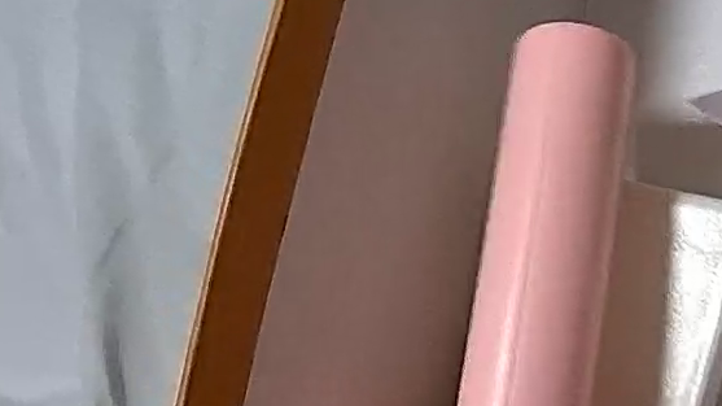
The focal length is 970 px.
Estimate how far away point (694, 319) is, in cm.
20.7
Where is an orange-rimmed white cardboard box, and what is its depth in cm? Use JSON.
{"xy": [285, 53], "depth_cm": 19.0}
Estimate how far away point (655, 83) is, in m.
0.258
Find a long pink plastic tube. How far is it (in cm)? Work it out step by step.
Location: (551, 287)
Edges: (462, 376), (591, 398)
Apparent size = sqrt((591 - 462)^2 + (398 - 376)^2) = 131 px
True size ≈ 2.6 cm
Depth = focal length * true size / apparent size = 970 * 2.6 / 131 = 19.3 cm
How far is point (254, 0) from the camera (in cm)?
37.0
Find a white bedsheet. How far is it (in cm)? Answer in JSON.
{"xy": [0, 27], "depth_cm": 50.8}
